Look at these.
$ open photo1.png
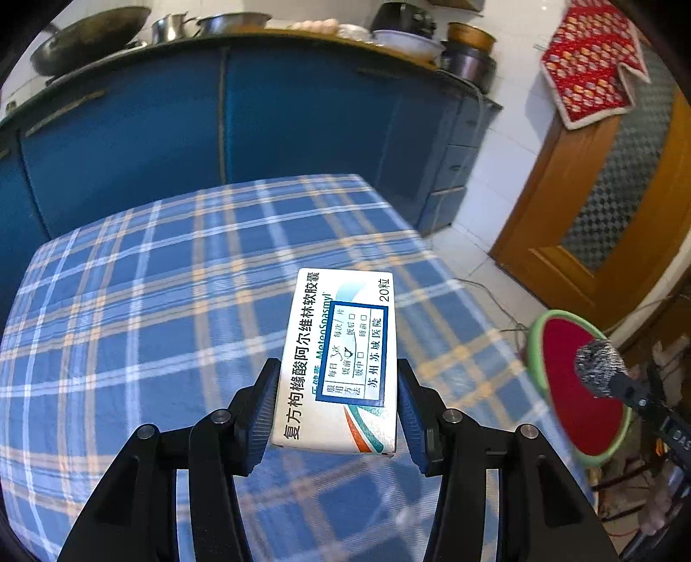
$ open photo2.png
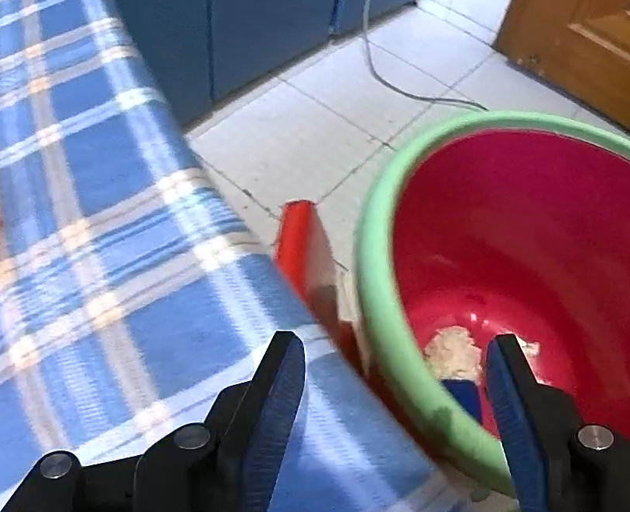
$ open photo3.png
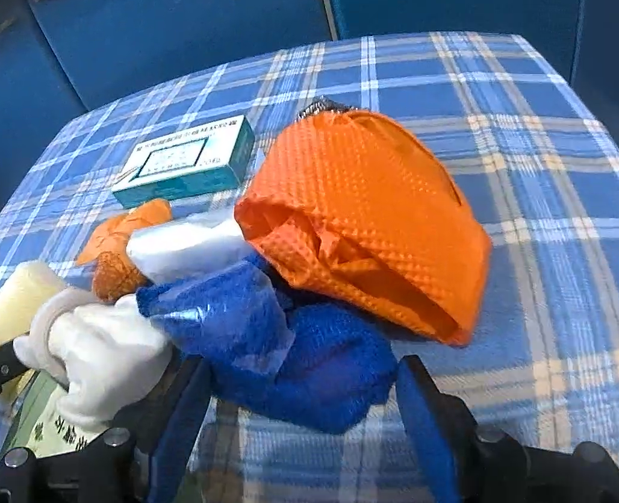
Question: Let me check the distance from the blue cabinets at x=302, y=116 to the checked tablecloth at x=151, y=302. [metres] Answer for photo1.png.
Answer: about 0.475 meters

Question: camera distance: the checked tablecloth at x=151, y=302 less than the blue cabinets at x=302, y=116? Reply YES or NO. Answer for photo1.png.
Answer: YES

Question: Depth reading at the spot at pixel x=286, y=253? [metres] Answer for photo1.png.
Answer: about 0.257 meters

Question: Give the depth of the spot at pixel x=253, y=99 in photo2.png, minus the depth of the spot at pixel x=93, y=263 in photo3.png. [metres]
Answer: 0.835 meters

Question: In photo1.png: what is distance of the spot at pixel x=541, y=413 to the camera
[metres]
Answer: about 0.169 meters

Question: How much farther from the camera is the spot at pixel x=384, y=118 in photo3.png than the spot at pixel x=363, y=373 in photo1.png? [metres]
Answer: 0.040 meters

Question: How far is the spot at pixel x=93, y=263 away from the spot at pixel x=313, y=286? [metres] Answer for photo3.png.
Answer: about 0.165 meters

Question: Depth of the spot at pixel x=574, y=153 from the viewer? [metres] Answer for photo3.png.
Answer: about 0.169 meters

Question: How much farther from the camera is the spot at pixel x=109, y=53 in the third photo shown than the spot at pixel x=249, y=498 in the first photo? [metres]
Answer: 0.288 meters

